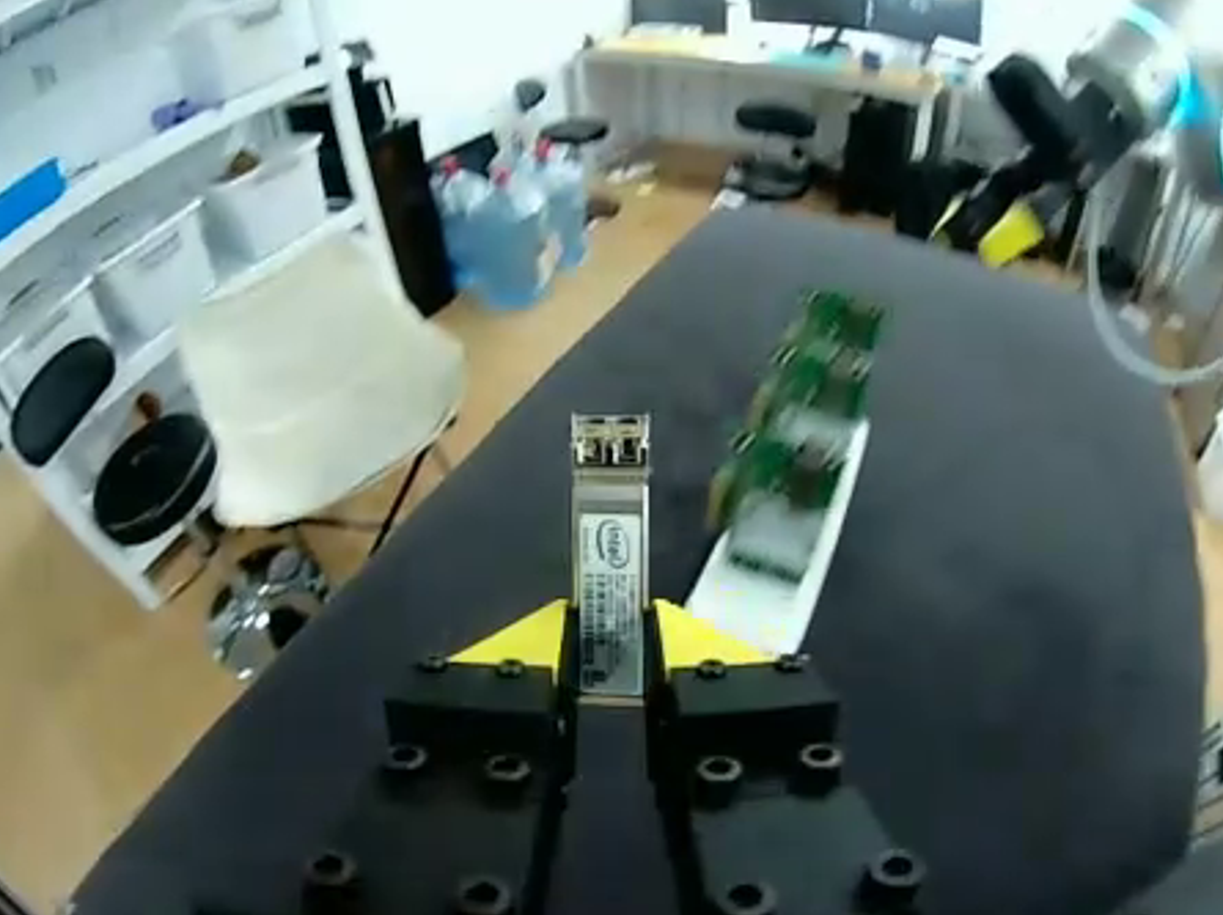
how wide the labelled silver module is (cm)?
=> Just about 1.4cm.
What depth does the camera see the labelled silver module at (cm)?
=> 11.0cm or so.
